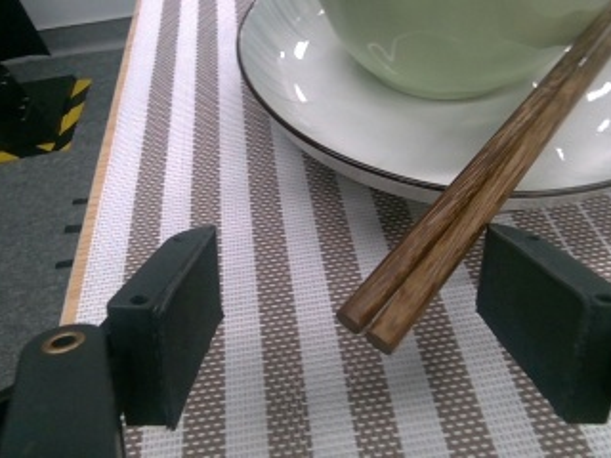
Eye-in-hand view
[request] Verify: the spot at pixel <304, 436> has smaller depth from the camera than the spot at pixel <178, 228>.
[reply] yes
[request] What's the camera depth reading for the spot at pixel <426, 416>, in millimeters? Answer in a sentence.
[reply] The spot at pixel <426, 416> is at a depth of 108 mm.
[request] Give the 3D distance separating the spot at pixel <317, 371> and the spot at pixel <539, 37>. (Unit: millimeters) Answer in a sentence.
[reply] The spot at pixel <539, 37> lies at a distance from the spot at pixel <317, 371> of about 124 mm.
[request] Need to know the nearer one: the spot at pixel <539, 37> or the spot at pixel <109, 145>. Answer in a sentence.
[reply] Looking at the spot at pixel <539, 37> and the spot at pixel <109, 145>, what sits nearer the lens is the spot at pixel <539, 37>.
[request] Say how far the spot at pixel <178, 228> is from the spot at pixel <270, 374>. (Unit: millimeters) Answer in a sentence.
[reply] The estimated distance from the spot at pixel <270, 374> to the spot at pixel <178, 228> is 65 mm.
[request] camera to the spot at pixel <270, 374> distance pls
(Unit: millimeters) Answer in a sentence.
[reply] The picture puts the spot at pixel <270, 374> at a depth of 118 mm.
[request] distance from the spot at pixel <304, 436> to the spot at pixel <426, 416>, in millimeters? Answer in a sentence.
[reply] The vector from the spot at pixel <304, 436> to the spot at pixel <426, 416> has a length of 32 mm.
